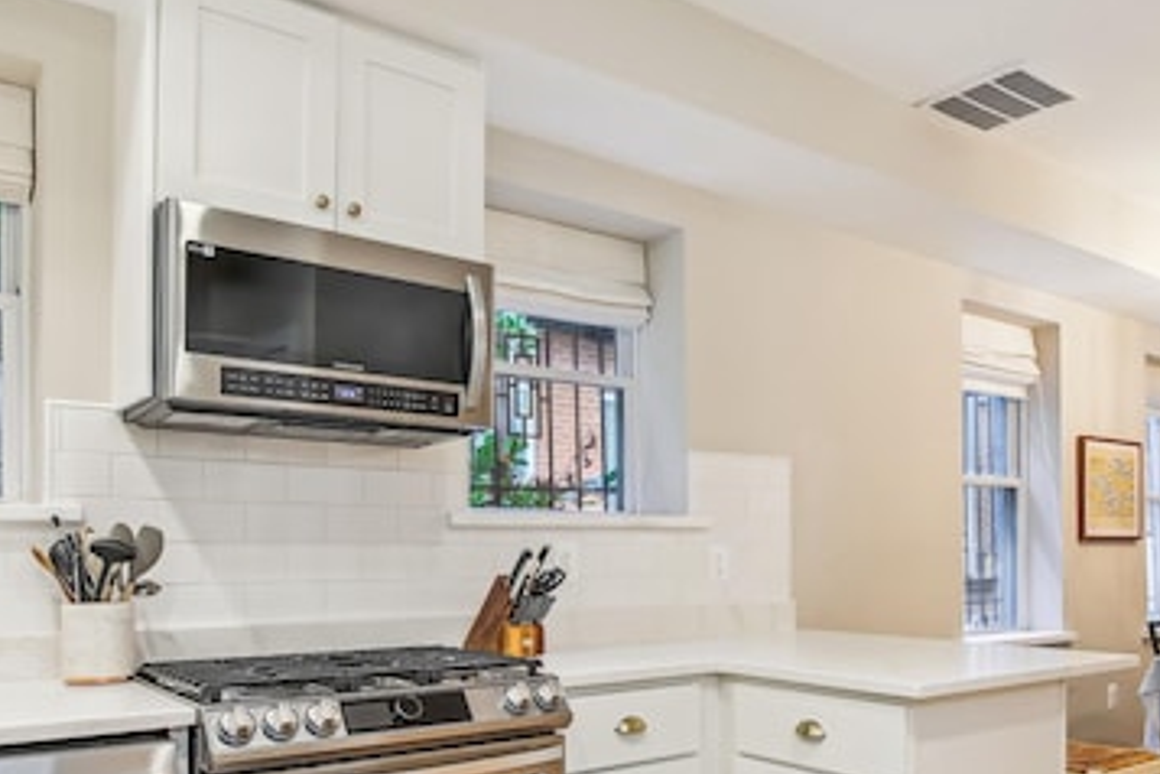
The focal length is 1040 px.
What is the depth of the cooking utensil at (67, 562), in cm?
212.3
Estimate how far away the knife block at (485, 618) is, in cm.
268.8
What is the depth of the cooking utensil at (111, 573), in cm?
215.2
